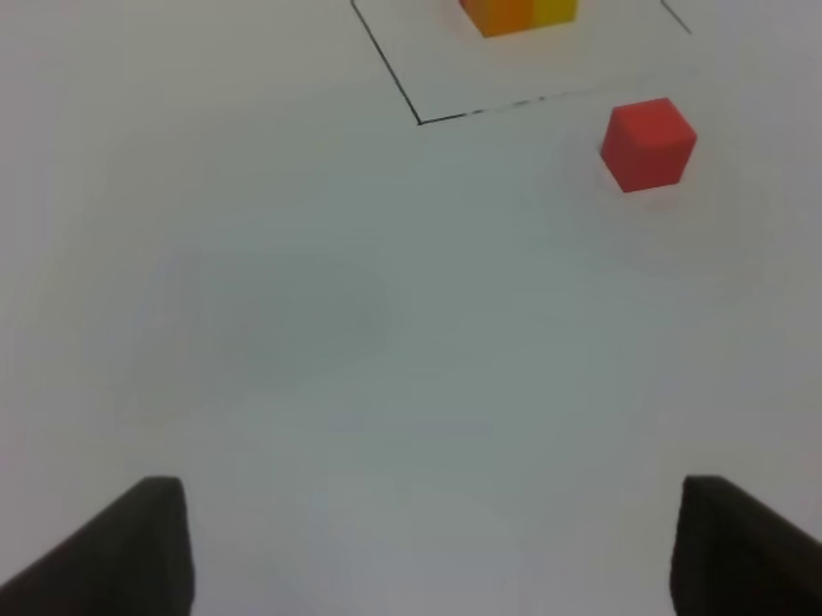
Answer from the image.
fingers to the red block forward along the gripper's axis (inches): 15
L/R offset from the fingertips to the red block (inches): right by 5
